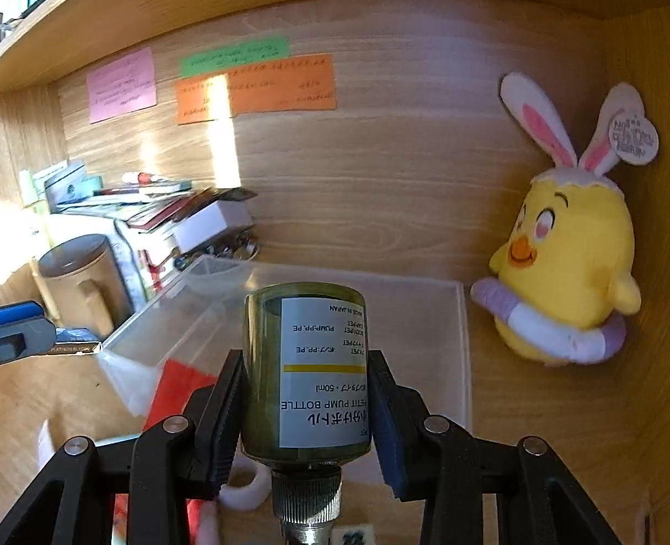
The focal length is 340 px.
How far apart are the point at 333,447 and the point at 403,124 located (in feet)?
1.107

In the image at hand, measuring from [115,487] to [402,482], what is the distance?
2.64 inches

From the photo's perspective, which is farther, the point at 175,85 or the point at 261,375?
the point at 175,85

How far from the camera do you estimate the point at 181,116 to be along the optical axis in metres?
0.376

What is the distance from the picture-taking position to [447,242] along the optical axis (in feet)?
1.284

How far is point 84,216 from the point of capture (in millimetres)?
309

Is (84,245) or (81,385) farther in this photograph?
(84,245)

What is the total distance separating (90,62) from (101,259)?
1.054ft

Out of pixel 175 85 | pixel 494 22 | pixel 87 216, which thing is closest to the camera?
pixel 494 22

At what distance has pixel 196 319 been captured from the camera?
332mm

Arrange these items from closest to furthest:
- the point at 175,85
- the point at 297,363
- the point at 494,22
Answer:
the point at 297,363, the point at 494,22, the point at 175,85

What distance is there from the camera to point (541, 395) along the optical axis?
0.251 meters

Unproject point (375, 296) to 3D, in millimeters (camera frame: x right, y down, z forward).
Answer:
(37, 21, 305)

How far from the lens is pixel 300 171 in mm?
388

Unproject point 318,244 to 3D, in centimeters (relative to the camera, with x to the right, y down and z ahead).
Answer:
(-2.0, -3.5, 42.7)

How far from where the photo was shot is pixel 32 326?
0.116m

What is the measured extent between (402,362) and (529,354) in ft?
0.399

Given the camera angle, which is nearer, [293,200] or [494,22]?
[494,22]

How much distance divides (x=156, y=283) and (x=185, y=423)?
355mm

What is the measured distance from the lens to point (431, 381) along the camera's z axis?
11.08 inches

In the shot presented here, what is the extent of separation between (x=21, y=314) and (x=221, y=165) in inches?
12.57

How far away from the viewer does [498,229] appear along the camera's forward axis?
368 mm

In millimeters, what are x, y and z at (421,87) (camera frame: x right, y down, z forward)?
(96, -194, 313)
